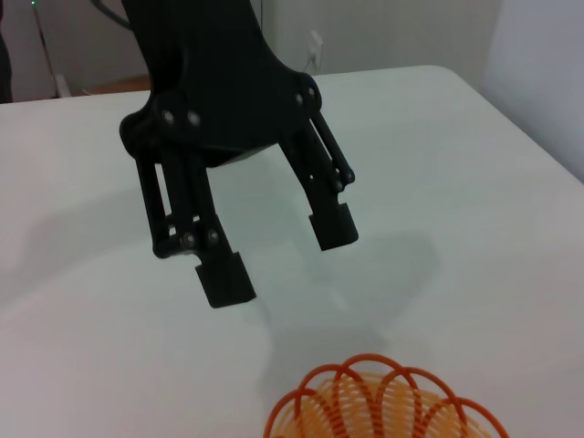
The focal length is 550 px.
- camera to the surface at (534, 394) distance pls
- around 36.3 cm
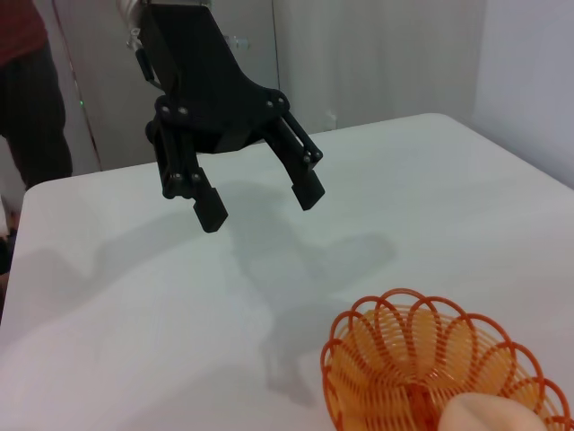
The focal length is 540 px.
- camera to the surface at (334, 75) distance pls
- around 161.9 cm
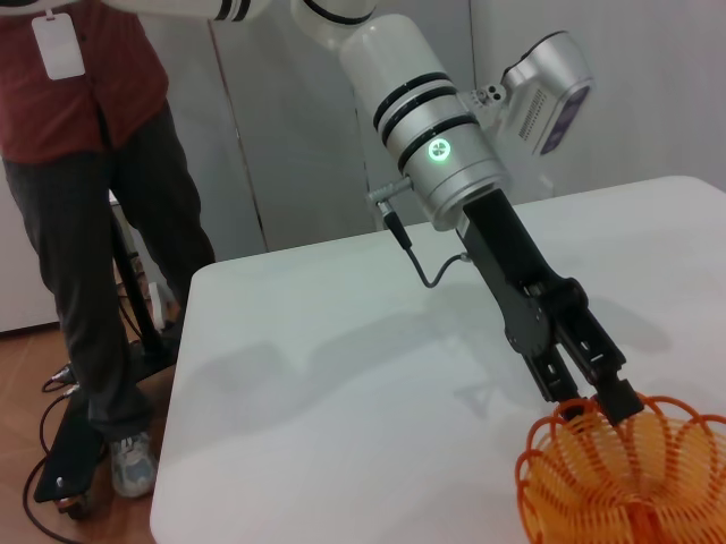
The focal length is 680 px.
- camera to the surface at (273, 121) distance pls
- around 209.1 cm
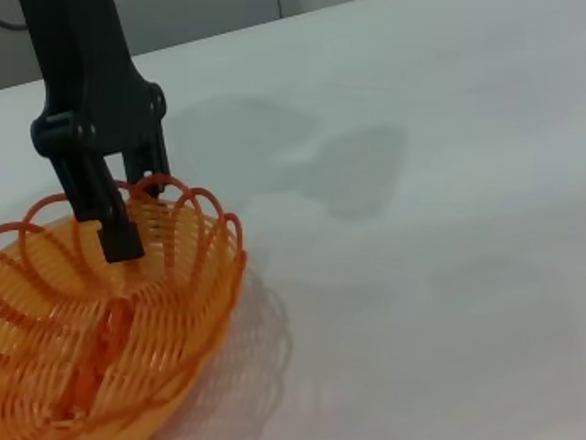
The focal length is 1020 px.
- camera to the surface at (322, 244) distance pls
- around 55.3 cm
